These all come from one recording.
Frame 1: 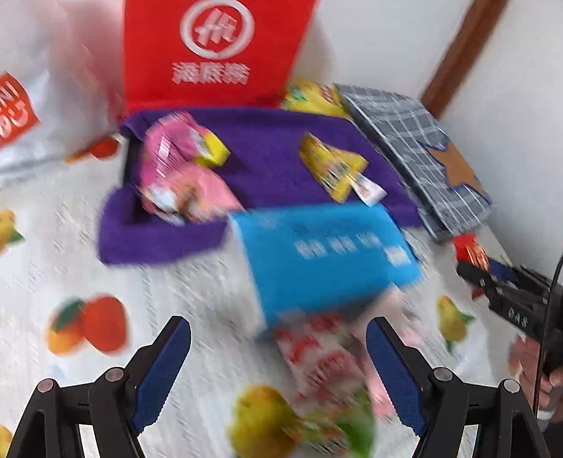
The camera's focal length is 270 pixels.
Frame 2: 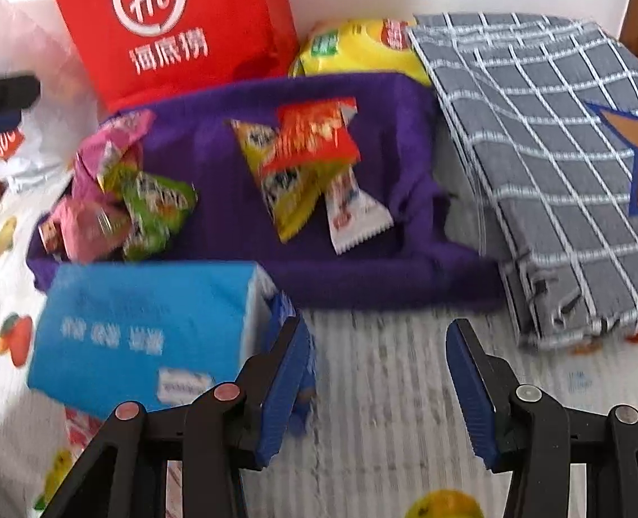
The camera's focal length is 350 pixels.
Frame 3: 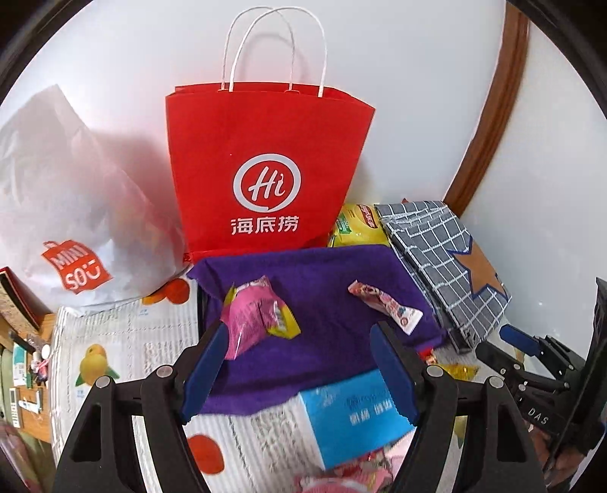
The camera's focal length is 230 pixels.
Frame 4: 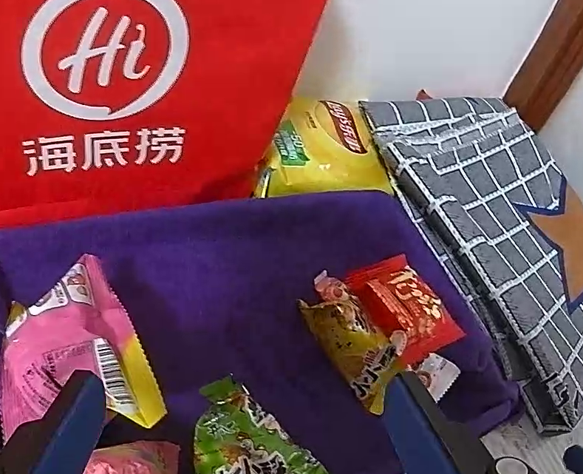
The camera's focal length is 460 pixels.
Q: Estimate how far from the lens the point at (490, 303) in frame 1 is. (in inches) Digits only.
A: 6.6
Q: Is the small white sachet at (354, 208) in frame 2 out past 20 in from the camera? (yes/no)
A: No
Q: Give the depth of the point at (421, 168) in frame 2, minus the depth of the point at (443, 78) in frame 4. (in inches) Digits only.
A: -12.8
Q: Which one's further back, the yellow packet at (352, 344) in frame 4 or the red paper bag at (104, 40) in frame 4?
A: yellow packet
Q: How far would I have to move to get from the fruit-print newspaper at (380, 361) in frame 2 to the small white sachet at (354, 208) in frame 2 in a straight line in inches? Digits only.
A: 3.7
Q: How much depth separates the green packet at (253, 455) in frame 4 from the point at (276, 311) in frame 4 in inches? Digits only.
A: 4.2
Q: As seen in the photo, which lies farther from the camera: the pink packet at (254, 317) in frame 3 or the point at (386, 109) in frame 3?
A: point at (386, 109) in frame 3
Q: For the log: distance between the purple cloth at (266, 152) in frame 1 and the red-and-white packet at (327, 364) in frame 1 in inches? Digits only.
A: 10.6
